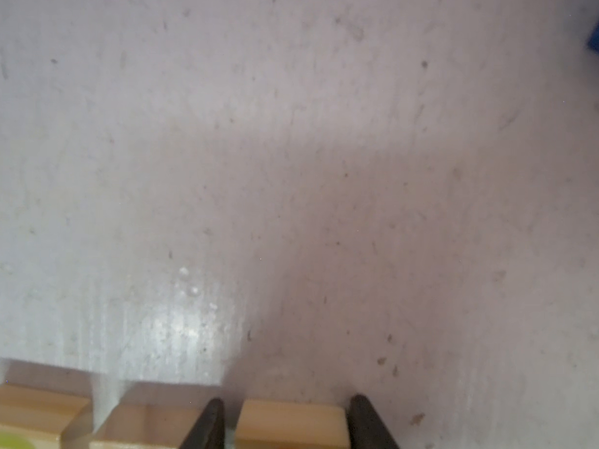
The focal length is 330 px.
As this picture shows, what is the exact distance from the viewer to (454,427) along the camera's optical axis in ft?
0.319

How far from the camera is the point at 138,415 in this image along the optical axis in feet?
0.311

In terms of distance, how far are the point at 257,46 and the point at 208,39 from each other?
0.48 inches

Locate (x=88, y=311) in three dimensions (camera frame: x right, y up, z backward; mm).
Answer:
(-62, -24, -95)

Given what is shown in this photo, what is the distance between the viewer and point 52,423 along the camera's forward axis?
0.089 m

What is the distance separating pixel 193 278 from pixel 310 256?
0.111ft

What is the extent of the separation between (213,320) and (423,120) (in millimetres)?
76

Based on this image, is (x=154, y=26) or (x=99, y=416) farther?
(x=99, y=416)

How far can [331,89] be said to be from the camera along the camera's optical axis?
8.2 cm

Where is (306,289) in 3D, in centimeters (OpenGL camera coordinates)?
(0.2, -1.7, -9.2)

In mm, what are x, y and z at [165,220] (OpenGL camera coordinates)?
(-37, 1, -89)

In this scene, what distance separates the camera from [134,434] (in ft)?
0.292

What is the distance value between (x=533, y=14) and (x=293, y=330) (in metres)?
0.094

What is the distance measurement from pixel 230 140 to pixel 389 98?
0.134 ft

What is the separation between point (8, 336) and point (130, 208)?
5.6 centimetres

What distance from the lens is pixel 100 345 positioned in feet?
0.317

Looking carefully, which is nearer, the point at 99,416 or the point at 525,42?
the point at 525,42

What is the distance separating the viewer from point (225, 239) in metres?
0.090

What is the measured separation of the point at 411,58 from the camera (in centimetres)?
8.0

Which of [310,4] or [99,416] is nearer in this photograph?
[310,4]

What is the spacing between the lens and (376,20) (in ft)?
0.259
